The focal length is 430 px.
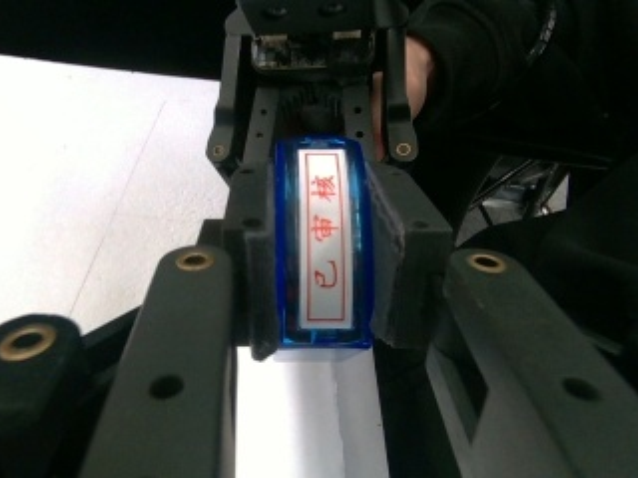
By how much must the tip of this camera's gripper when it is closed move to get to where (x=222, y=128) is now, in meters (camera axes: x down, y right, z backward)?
(-0.040, -0.036, -0.065)

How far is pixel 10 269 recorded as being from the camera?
282mm

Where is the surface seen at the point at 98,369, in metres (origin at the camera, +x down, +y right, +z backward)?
(0.021, -0.036, -0.068)

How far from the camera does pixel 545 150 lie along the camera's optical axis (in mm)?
380

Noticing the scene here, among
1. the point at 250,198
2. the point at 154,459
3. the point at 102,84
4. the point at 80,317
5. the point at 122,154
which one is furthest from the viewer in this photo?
the point at 102,84

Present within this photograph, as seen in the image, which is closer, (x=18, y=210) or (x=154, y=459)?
(x=154, y=459)

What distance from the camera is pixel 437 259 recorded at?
0.085 meters

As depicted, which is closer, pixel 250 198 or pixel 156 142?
pixel 250 198

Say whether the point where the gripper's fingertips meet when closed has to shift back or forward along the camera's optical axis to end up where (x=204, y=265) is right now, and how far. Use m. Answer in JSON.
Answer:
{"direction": "back", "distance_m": 0.032}

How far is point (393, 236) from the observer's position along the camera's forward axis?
0.085 m

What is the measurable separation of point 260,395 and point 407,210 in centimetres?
20.0

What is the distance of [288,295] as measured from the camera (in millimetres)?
87

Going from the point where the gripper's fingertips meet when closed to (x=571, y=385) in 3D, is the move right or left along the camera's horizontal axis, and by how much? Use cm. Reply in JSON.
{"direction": "right", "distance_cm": 3.5}

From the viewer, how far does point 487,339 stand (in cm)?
6.4

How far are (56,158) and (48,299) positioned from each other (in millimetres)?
160

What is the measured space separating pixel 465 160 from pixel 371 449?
28.0 cm

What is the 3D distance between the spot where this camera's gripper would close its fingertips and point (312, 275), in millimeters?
25

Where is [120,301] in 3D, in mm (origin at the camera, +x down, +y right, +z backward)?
(42, -134, -281)

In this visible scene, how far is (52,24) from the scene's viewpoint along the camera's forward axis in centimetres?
59.7

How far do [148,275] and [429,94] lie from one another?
22.1cm

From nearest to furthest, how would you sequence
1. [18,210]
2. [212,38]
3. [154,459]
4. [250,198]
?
[154,459], [250,198], [18,210], [212,38]

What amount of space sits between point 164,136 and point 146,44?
10.23 inches

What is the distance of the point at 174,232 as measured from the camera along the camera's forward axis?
0.333 metres

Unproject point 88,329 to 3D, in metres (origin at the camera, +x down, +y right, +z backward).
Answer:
(0.057, -0.146, -0.263)

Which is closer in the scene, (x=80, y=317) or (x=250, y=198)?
(x=250, y=198)

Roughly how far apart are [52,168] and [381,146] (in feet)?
1.055

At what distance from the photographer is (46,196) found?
1.104 feet
